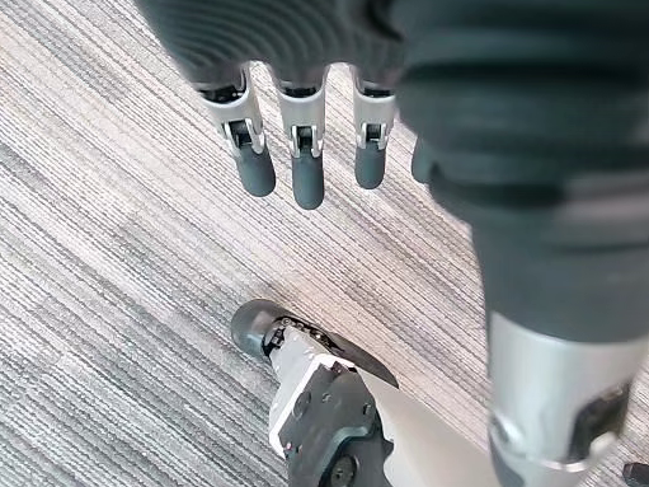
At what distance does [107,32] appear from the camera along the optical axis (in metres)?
0.489

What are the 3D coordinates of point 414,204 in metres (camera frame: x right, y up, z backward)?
(0.121, 0.053, -0.510)

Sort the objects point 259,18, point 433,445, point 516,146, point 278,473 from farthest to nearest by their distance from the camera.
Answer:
point 278,473, point 433,445, point 259,18, point 516,146

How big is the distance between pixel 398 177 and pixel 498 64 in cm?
48.2

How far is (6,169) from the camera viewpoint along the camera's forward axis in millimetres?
446

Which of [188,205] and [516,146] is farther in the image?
[188,205]

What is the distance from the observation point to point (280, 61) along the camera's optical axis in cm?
8.0

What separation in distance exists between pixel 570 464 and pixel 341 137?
0.485 metres

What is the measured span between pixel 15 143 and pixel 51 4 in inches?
7.10

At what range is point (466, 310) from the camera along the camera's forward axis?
485 millimetres

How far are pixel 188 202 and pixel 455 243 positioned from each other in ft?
1.134

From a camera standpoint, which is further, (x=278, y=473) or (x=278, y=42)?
(x=278, y=473)

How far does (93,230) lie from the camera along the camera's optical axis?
17.80 inches

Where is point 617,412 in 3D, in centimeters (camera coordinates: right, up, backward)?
(4.9, -2.8, -6.3)

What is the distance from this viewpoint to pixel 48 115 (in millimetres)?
461

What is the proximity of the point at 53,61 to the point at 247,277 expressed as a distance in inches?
13.64

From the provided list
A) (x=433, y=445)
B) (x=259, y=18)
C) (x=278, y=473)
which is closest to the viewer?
(x=259, y=18)

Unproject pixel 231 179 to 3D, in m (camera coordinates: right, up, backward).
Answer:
(-0.116, 0.080, -0.484)

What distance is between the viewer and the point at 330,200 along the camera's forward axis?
0.493 metres

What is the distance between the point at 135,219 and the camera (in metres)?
0.461

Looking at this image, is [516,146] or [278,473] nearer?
[516,146]

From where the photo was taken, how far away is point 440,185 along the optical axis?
0.058 metres

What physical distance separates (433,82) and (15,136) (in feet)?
1.824
